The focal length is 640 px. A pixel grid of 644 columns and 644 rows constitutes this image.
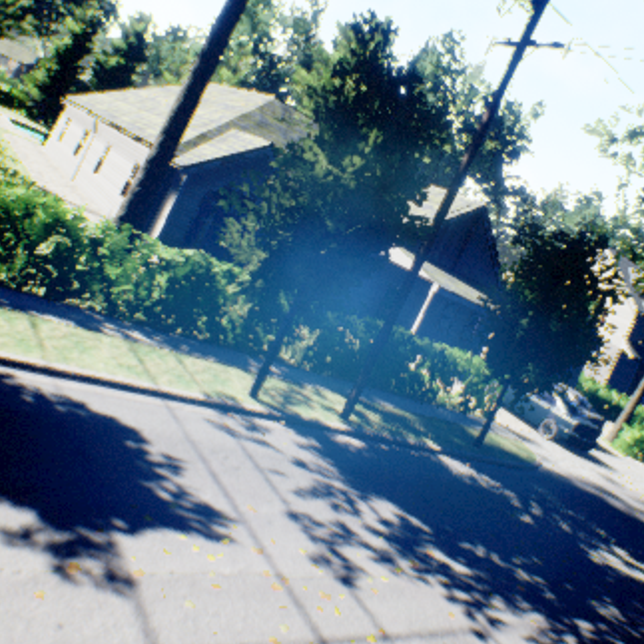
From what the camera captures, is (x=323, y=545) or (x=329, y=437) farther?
(x=329, y=437)

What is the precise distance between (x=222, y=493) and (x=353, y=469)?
11.5 feet

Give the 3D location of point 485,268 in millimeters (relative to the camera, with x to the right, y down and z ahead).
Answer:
(8770, -2949, 33123)

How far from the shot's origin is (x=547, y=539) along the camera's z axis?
12.8m

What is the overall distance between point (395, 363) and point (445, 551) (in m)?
7.99

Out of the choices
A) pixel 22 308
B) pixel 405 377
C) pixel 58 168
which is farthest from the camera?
pixel 58 168

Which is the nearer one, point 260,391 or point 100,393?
point 100,393

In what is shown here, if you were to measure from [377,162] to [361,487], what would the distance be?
5.67 m

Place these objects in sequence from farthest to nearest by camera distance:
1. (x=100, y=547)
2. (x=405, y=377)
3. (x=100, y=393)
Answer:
1. (x=405, y=377)
2. (x=100, y=393)
3. (x=100, y=547)

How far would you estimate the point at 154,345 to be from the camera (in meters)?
13.1

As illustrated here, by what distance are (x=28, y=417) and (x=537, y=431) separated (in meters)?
19.4

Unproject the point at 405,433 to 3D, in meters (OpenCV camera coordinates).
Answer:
(2.01, 2.49, 15.13)

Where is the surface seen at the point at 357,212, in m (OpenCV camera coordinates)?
(0.69, -2.05, 11.55)

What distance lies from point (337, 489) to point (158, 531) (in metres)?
3.80

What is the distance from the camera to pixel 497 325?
56.8 feet

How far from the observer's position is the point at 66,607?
5917mm

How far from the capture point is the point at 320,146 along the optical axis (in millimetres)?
11612

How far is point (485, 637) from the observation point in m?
8.34

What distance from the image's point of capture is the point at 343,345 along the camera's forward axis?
18.1 m

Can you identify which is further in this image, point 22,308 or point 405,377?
point 405,377

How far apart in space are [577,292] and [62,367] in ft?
38.2

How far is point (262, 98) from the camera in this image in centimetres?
2978

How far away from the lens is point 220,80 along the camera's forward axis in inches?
2621
